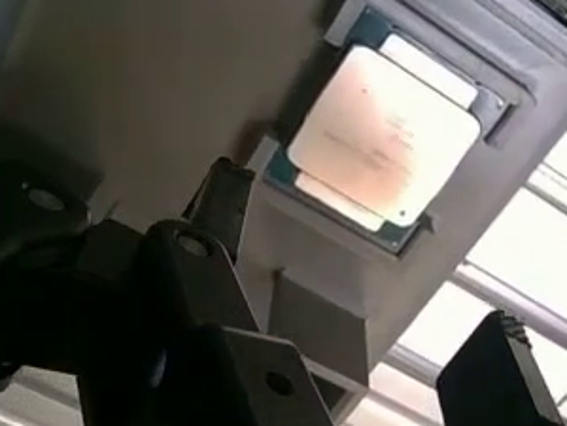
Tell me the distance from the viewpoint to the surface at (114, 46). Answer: 21.2 cm
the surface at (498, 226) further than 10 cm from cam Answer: yes
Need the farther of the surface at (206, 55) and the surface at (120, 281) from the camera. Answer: the surface at (206, 55)
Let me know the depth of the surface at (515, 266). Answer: 24.2 cm
